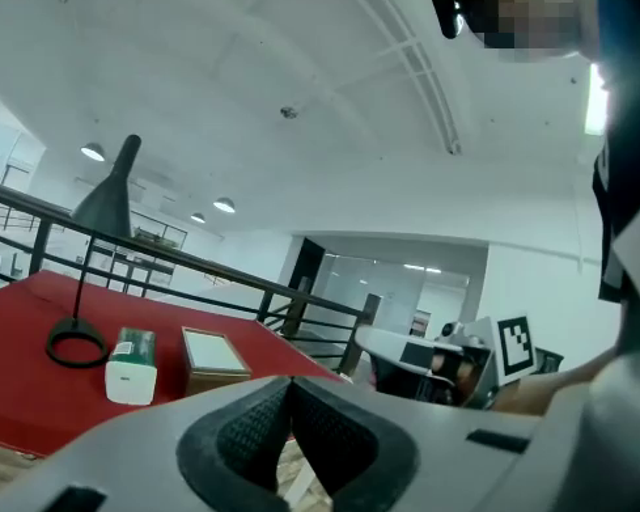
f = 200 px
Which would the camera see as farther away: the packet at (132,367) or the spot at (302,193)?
spot at (302,193)

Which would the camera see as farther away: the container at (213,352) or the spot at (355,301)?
spot at (355,301)

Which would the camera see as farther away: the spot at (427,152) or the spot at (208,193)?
spot at (208,193)

